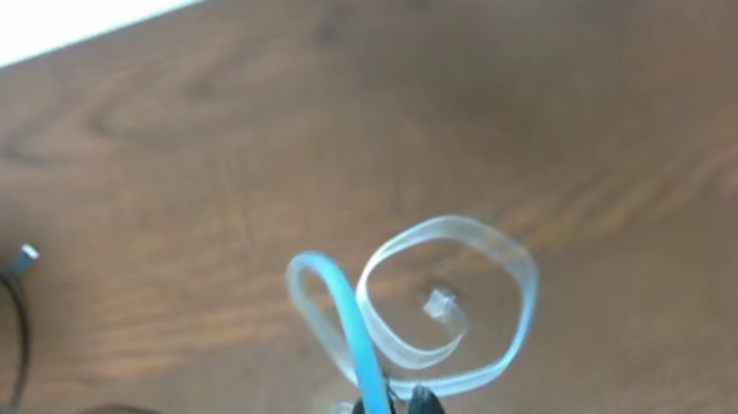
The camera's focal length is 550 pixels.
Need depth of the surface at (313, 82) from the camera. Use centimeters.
53.6 centimeters.
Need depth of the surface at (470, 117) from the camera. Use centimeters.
50.5 centimeters.
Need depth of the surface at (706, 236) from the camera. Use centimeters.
44.8 centimeters.
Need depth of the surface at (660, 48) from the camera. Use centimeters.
50.1 centimeters.
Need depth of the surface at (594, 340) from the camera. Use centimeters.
43.5 centimeters.
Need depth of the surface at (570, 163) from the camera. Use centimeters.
48.1 centimeters.
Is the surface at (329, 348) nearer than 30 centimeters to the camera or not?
Nope.
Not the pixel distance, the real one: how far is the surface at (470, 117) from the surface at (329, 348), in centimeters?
24.1 centimeters.
